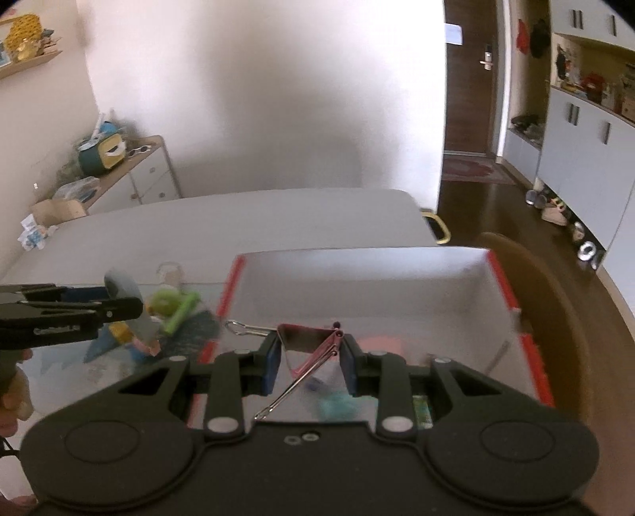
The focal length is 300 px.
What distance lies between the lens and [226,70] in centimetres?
96.8

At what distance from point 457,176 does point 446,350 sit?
2372 mm

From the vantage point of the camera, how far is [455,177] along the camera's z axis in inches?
87.04

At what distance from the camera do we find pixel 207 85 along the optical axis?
100.8 cm

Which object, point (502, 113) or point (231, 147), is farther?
point (502, 113)

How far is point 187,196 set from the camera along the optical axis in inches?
54.92

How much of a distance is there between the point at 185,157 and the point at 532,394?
1473mm

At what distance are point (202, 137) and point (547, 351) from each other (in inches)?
55.12

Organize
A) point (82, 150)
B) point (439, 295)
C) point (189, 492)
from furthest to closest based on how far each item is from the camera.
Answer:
point (82, 150) → point (439, 295) → point (189, 492)

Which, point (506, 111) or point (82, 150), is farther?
point (506, 111)

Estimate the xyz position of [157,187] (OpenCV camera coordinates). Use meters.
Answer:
(-0.701, -0.376, 1.170)

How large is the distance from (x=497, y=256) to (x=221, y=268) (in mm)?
460

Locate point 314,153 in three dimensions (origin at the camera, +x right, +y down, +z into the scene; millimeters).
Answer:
(12, -513, 1214)

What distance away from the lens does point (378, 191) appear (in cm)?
60.4

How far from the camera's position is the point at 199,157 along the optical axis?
1.246 m

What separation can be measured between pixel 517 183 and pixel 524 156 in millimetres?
261

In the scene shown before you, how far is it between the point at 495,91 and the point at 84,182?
3.169 m

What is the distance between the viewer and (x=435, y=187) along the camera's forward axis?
4.179 ft

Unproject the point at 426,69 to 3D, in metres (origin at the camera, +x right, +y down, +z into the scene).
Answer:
(0.452, -0.801, 0.907)

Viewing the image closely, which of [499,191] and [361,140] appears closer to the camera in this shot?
[361,140]

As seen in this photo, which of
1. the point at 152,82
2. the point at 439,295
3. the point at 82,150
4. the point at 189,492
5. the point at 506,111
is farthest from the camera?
the point at 506,111

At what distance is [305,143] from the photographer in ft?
3.893

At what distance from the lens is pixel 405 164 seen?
3.985 ft
